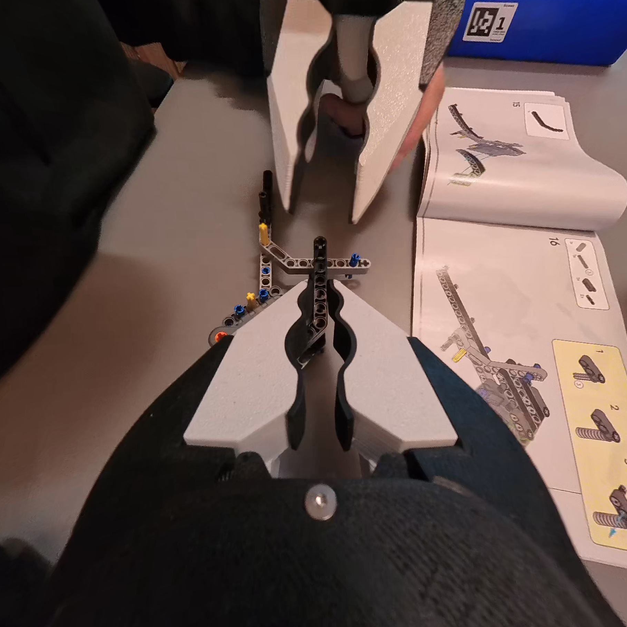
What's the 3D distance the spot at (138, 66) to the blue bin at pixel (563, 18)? about 45.3 cm
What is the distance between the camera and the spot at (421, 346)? about 9.0 cm
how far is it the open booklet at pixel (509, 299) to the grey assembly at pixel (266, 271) about 16.3 cm
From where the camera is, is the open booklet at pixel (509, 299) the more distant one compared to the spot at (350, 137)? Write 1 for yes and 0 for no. 0
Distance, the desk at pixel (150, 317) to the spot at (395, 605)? about 20.8 cm
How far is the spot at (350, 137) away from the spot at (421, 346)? about 24.4 cm
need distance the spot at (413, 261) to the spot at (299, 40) about 14.2 cm
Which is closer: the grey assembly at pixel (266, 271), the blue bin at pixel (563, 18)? the grey assembly
